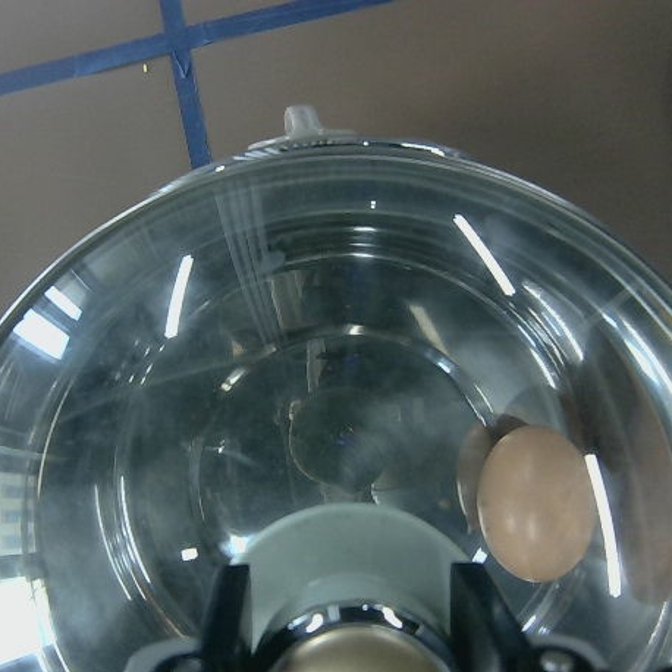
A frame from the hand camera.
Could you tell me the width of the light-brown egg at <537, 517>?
4.2 centimetres
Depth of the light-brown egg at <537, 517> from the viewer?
24.9 centimetres
